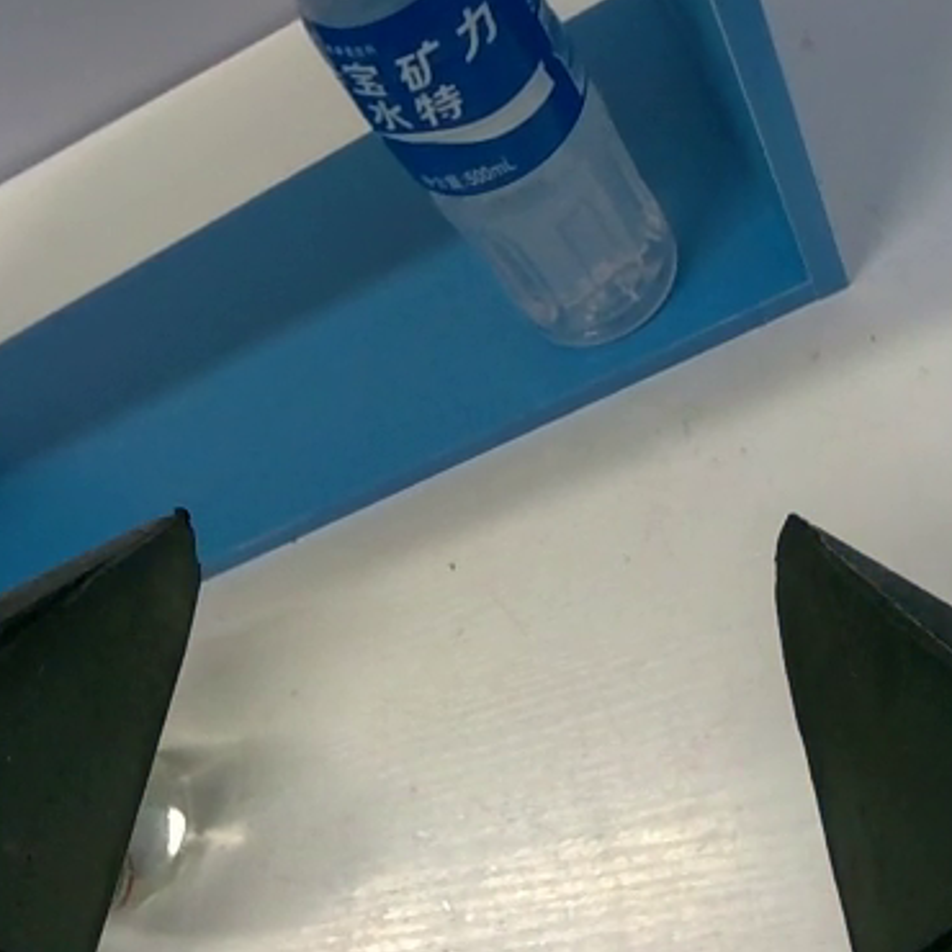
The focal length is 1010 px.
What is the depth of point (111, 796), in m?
0.121
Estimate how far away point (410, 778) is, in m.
0.350
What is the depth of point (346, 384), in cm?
43.8
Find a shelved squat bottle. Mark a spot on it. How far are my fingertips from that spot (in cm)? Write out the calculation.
Where the fingertips would meet: pixel (481, 547), depth: about 14.9 cm
Shelved squat bottle: pixel (430, 21), depth: about 25.9 cm
Forward = object depth - fingertip depth = 25.9 - 14.9 = 11.0 cm
Right of the fingertips: about -1.7 cm
Down from the fingertips: about -12.1 cm
Straight-line distance = sqrt(forward^2 + right^2 + down^2) = sqrt(11.0^2 + (-1.7)^2 + (-12.1)^2) = 16.4 cm
